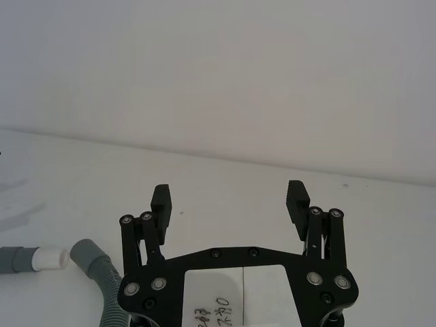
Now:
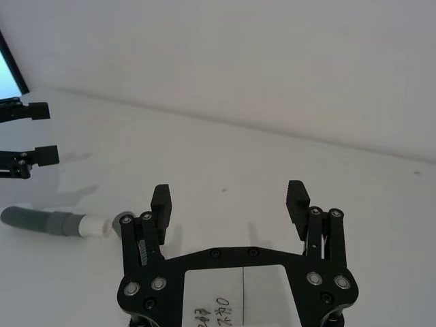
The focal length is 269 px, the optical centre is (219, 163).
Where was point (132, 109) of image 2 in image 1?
[85, 141]
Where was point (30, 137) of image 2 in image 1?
out of view
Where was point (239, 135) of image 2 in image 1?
[193, 163]
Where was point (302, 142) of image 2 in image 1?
[251, 167]
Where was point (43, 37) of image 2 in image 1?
out of view
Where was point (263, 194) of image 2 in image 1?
[219, 214]
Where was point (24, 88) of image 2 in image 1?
out of view
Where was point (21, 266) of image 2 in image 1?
out of view
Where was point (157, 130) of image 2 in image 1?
[113, 160]
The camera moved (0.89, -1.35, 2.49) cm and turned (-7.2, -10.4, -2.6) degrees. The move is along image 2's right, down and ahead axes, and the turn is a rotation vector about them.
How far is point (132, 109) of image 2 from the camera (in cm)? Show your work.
Match in image 1: (85, 141)
Lens distortion: small
Corrected for the turn = (85, 141) rotated by (7.2, 10.4, 2.6) degrees = (141, 104)
Shift in x = 141 - 132 = 9 px, too small to triangulate
Depth by eye ≈ 50.8 cm
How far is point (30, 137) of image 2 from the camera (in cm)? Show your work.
Match in image 1: out of view, so can't triangulate
Depth by eye ≈ 44.2 cm
